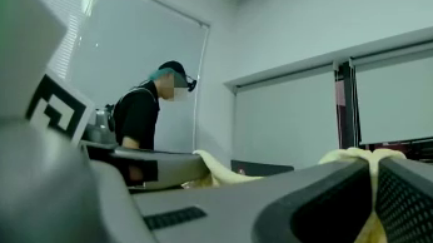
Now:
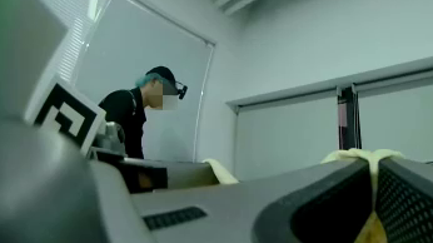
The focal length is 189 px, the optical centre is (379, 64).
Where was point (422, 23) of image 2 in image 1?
out of view
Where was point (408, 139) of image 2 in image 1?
[407, 114]
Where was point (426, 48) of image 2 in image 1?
[425, 19]
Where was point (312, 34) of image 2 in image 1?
[306, 8]
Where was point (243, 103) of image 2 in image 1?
[241, 83]
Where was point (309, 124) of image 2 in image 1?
[306, 101]
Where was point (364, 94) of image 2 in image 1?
[362, 68]
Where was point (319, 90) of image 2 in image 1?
[316, 66]
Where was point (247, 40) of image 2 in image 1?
[241, 19]
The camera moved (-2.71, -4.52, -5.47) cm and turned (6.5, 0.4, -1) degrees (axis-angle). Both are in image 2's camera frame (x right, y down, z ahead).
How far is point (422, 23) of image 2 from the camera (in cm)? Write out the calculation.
Same point in image 1: out of view, so can't triangulate
Depth by eye ≈ 132.0 cm
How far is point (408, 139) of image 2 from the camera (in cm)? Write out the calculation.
Same point in image 1: (407, 114)
Lens distortion: small
Corrected for the turn = (407, 114) rotated by (-6.5, -0.4, 1) degrees = (406, 138)
Parallax in x = 406 − 408 = -2 px, too small to triangulate
Depth by eye ≈ 122.7 cm
